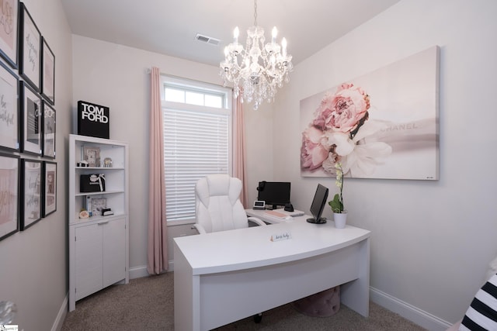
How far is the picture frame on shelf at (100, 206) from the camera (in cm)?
260.9
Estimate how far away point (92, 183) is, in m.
2.494
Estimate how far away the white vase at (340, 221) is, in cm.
209.8
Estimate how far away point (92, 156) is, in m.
2.598
